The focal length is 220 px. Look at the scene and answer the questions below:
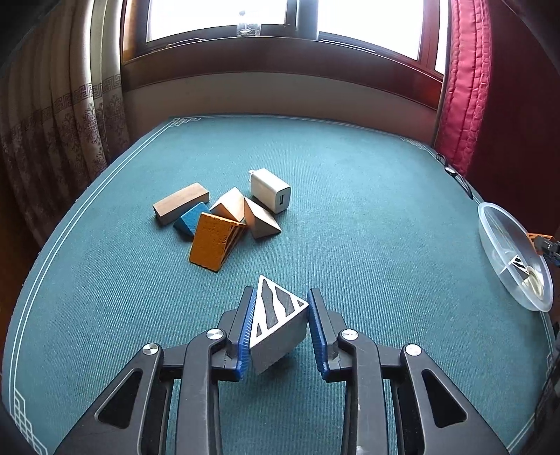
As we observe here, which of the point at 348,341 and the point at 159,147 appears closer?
the point at 348,341

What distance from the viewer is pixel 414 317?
147mm

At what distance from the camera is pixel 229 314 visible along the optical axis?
9.2 cm

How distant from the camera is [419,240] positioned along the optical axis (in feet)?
0.70

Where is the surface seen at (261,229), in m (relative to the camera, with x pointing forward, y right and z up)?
(0.192, -0.016, 0.007)

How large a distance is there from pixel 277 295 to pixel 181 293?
0.288 ft

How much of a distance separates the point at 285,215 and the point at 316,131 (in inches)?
11.91

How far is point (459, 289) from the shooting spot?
166 millimetres

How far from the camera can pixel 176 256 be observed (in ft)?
0.57

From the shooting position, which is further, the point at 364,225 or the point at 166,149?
the point at 166,149

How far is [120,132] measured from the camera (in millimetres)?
512

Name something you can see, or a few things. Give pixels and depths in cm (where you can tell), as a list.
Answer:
- wooden bar [180,203]: 20.3 cm
- orange wedge [211,245]: 16.8 cm
- blue wedge [192,219]: 18.8 cm
- bowl [489,217]
- green table [350,217]: 22.9 cm
- white charger [271,190]: 20.6 cm

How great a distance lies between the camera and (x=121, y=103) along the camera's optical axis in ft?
1.49

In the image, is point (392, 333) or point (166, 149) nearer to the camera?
point (392, 333)

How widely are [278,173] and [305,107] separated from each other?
0.39m

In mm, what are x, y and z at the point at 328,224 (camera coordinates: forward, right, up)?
(217, 50, 13)

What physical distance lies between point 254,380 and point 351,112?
662mm

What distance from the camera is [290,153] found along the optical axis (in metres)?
0.33
